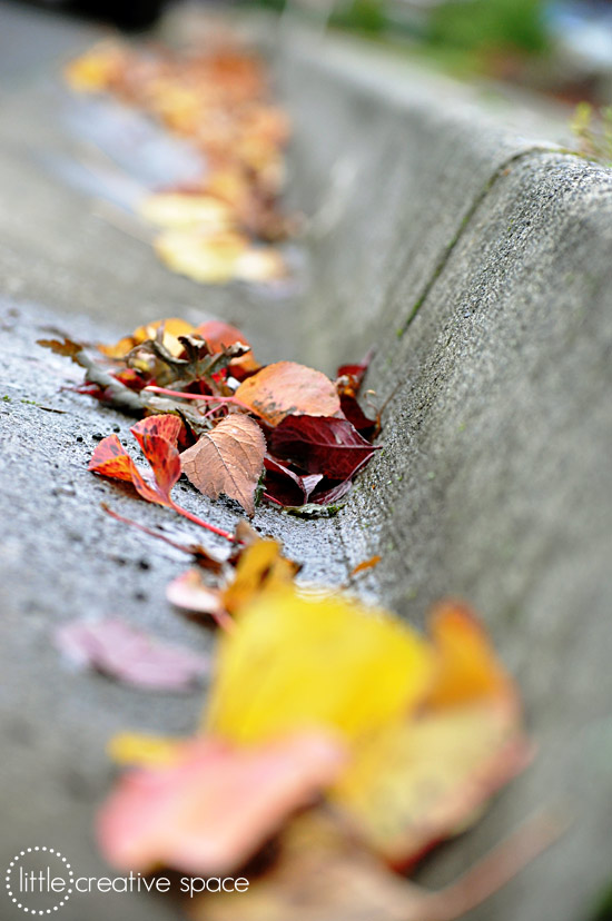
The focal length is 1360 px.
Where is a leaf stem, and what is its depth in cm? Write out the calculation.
Pixel: (201, 397)
Edges: (145, 387), (256, 409)
Apparent size = √((256 − 145)² + (409 − 387)²) = 113 px
True size ≈ 5.6 cm
Depth = focal length × true size ÷ apparent size = 1360 × 5.6 ÷ 113 = 67.4 cm
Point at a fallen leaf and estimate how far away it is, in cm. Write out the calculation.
Pixel: (438, 749)
Edges: (383, 853), (490, 644)
Apparent size = √((490 − 383)² + (853 − 644)²) = 235 px
True size ≈ 7.7 cm
Depth = focal length × true size ÷ apparent size = 1360 × 7.7 ÷ 235 = 44.6 cm
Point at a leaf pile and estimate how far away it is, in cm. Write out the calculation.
Pixel: (227, 418)
Edges: (40, 342), (371, 455)
Apparent size = √((371 − 40)² + (455 − 342)²) = 350 px
True size ≈ 17.1 cm
Depth = focal length × true size ÷ apparent size = 1360 × 17.1 ÷ 350 = 66.4 cm
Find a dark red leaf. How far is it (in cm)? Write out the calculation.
Pixel: (322, 445)
Edges: (272, 433), (371, 456)
Apparent size = √((371 − 272)² + (456 − 433)²) = 102 px
True size ≈ 5.0 cm
Depth = focal length × true size ÷ apparent size = 1360 × 5.0 ÷ 102 = 66.7 cm
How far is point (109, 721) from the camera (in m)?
0.49
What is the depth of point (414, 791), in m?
0.44
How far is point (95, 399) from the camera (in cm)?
70.8
